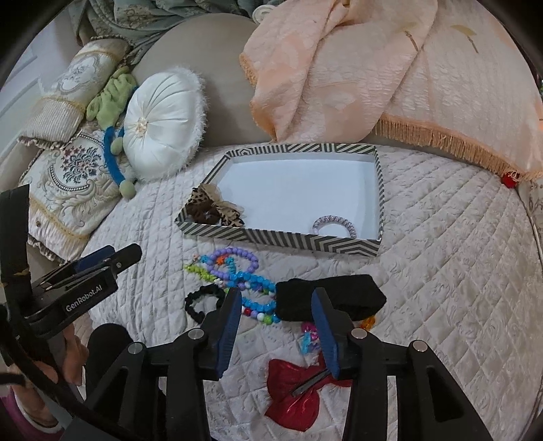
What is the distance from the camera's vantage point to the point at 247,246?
0.309m

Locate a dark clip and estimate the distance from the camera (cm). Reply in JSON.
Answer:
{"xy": [295, 390], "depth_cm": 15.0}

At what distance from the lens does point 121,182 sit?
58.1cm

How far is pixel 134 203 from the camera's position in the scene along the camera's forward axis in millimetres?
544

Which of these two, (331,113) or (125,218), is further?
(125,218)

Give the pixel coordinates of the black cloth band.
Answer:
(331, 297)

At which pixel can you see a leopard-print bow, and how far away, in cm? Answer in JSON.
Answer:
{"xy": [214, 209], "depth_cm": 35.5}

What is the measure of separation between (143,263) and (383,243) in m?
0.413

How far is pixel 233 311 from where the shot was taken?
0.099m

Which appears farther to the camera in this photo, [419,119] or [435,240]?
[419,119]

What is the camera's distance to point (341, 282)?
0.201 m

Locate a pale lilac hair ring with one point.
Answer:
[333, 224]

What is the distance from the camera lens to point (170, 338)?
24.1cm

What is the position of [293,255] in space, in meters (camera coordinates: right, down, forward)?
(0.027, 0.019, 0.280)

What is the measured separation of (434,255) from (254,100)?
474 mm

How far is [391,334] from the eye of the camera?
0.180 m

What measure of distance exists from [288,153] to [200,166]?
0.273 metres

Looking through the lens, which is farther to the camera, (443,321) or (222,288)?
(222,288)

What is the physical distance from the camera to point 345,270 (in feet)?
0.806

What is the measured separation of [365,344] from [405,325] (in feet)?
0.542

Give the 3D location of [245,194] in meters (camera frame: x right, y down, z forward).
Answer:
(-0.051, -0.087, 0.386)
